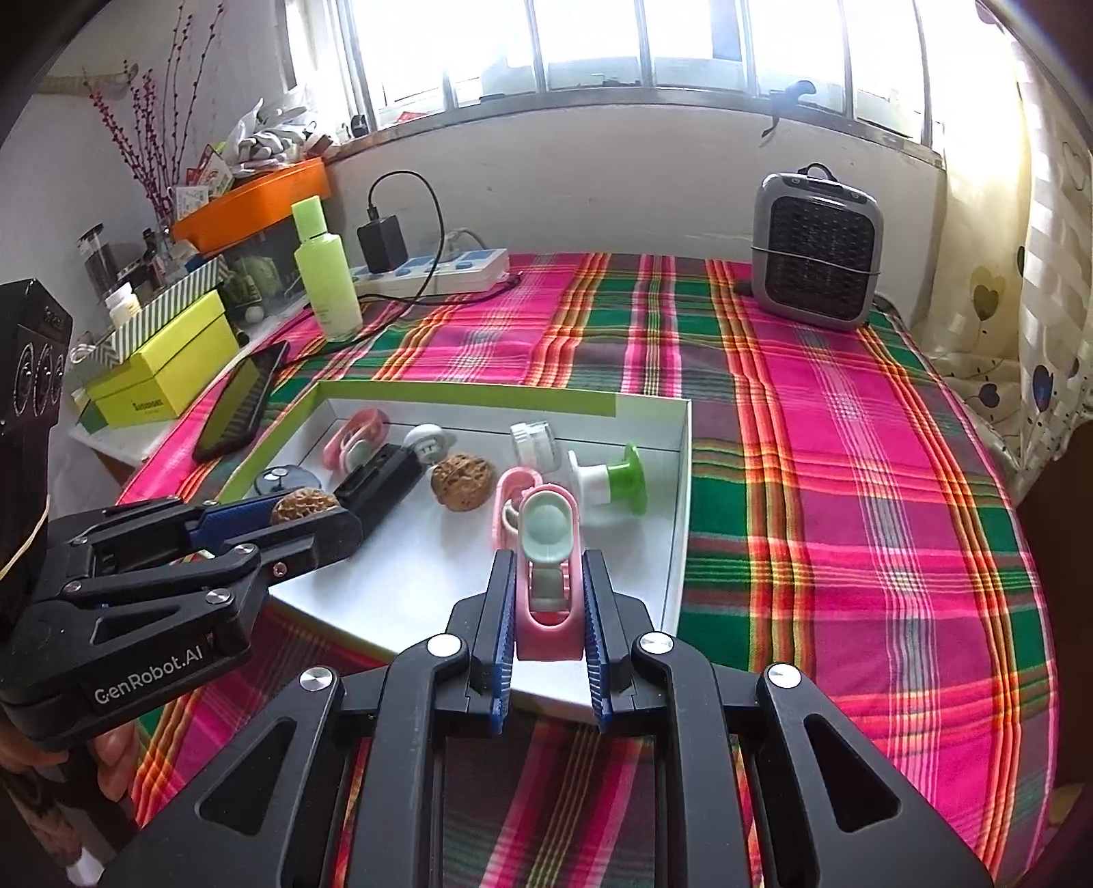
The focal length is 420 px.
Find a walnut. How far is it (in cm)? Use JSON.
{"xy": [464, 479], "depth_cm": 19.7}
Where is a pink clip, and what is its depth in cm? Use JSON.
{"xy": [366, 427], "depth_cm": 24.1}
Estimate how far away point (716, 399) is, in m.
0.25
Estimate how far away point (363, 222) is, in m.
0.59
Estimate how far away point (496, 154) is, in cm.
47.8
